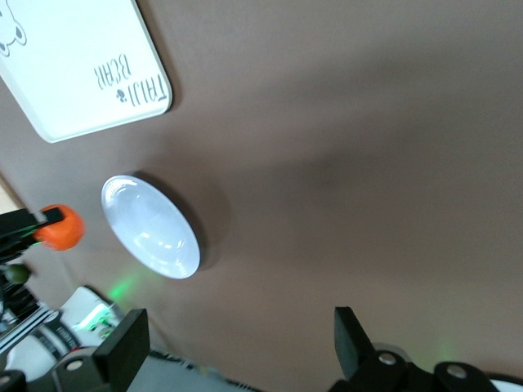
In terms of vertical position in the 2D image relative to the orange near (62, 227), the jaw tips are further down.
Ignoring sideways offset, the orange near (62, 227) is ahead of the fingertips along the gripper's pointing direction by 11 in.
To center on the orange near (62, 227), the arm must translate left.
